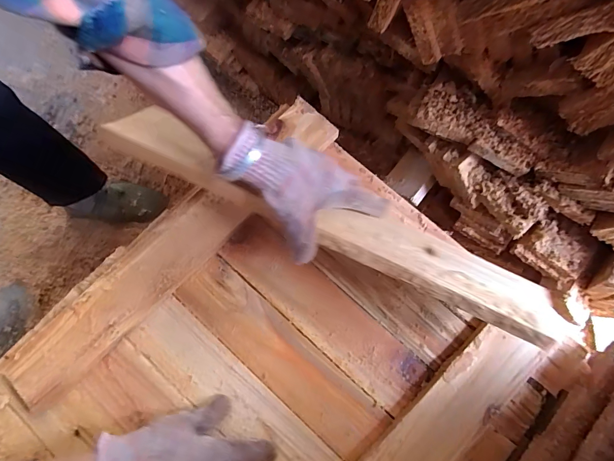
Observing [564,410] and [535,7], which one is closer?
[535,7]

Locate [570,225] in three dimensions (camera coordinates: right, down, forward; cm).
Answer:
(33.9, -0.6, 46.1)

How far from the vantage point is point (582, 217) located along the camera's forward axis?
1.363ft

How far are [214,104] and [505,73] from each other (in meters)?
0.300

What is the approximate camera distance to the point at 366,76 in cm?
50.6

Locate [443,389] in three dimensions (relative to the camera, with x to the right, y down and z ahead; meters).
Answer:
(0.156, 0.181, 0.413)

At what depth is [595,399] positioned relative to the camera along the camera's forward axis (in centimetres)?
39.7

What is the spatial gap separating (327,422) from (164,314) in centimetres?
23.5

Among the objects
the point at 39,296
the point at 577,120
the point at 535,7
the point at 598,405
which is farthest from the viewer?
the point at 39,296

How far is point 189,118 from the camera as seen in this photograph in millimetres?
311

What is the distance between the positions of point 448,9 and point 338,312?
34.5cm

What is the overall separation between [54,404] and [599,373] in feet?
2.109

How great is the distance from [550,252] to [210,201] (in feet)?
1.454

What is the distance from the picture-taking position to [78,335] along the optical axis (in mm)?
434

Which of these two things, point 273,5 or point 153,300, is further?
point 273,5

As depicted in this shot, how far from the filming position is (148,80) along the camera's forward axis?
29.6 centimetres

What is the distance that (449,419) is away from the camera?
1.329ft

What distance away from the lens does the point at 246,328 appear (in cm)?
44.9

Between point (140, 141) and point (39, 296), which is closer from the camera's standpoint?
point (140, 141)

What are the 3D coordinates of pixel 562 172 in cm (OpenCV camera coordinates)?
(27.9, -6.3, 39.2)

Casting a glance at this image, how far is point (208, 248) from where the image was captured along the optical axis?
0.462 m

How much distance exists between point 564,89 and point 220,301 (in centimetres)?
43.2

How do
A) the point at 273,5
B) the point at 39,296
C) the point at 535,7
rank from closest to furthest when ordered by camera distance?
the point at 535,7, the point at 273,5, the point at 39,296
